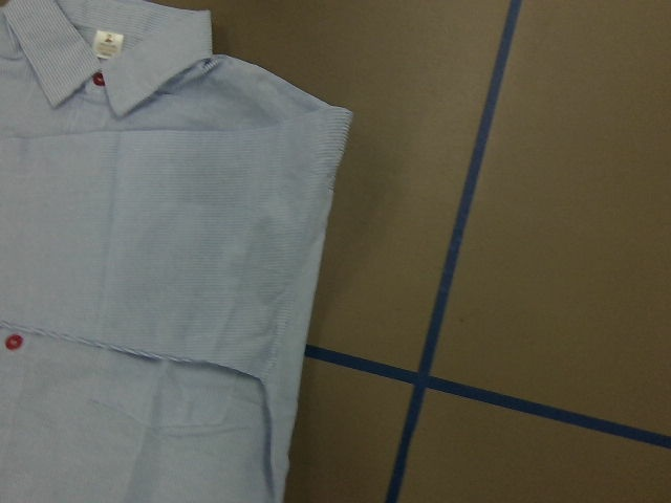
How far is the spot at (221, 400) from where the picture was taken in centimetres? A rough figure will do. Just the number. 40
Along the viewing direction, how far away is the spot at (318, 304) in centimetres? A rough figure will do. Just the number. 41
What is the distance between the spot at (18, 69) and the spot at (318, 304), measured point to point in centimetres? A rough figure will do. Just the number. 34
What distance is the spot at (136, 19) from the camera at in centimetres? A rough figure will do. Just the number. 44
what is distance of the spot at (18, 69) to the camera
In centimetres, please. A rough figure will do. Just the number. 43
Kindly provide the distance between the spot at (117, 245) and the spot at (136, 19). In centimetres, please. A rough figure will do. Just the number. 21
